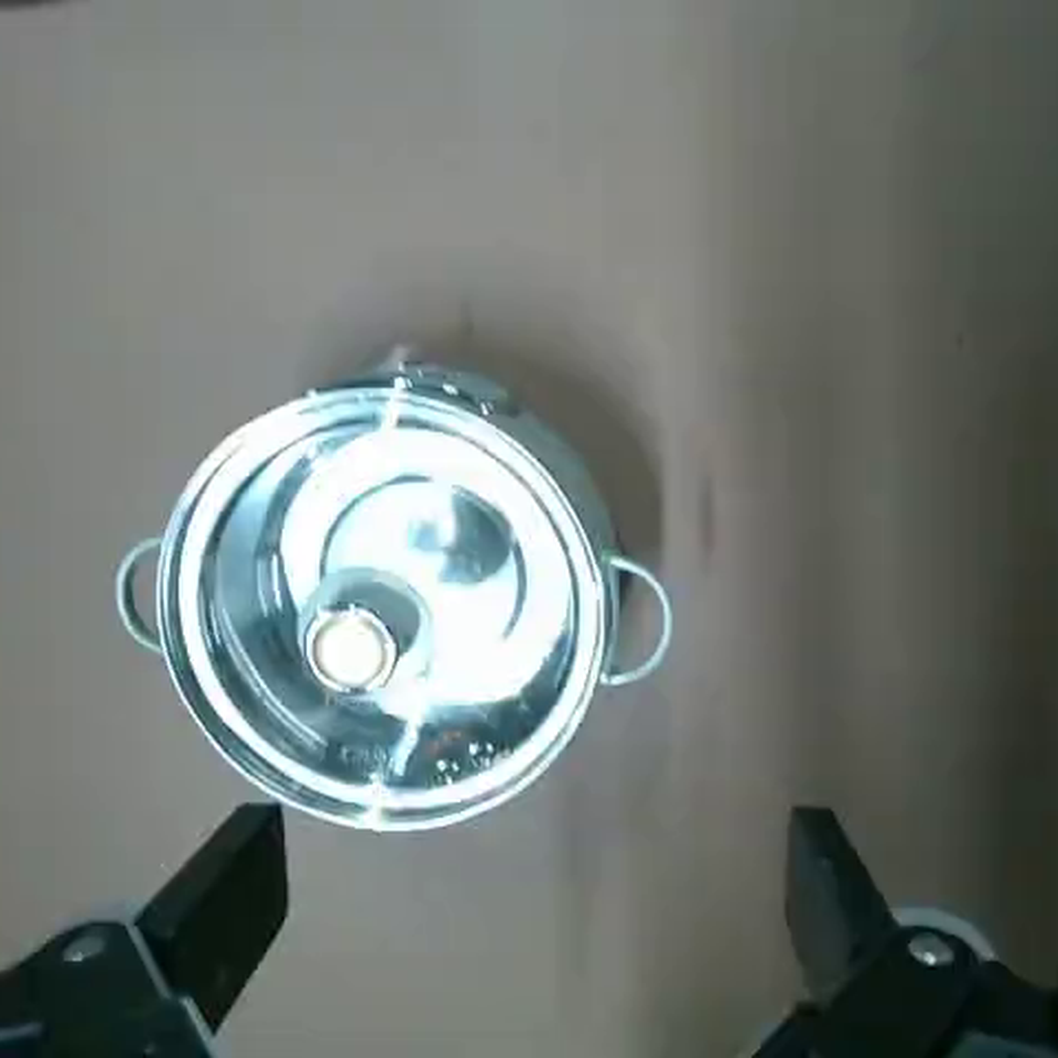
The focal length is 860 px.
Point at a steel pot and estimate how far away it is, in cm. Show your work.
Position in the image: (389, 609)
Endpoints: (234, 430), (550, 764)
Span in the image = √((550 - 234)² + (764 - 430)²) = 460 px
Actual span ≈ 24.9 cm
Depth = focal length × actual span / span in the image = 860 × 24.9 / 460 = 46.6 cm
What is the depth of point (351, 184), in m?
0.545
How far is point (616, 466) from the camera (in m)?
0.570
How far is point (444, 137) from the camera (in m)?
0.537
